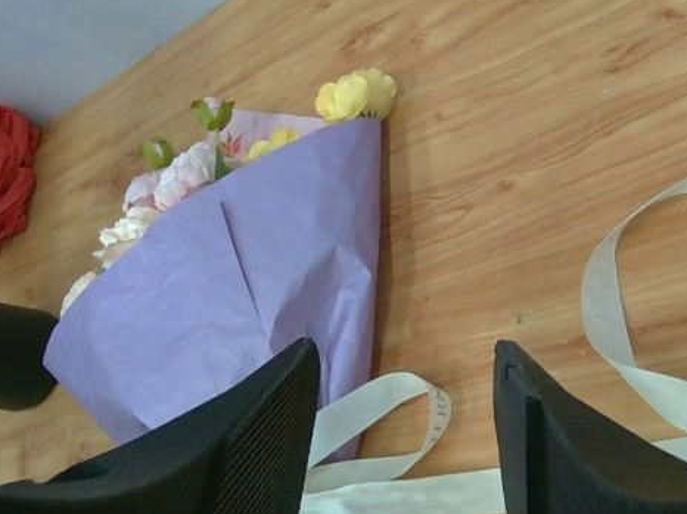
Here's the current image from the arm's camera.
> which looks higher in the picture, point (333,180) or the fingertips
Point (333,180)
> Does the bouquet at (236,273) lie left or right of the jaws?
Left
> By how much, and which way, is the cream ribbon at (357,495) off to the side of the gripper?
Left by 1.3 inches
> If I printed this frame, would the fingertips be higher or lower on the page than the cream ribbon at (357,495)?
Higher
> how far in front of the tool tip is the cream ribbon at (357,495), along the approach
1.7 inches
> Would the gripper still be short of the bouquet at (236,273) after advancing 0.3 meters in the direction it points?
No
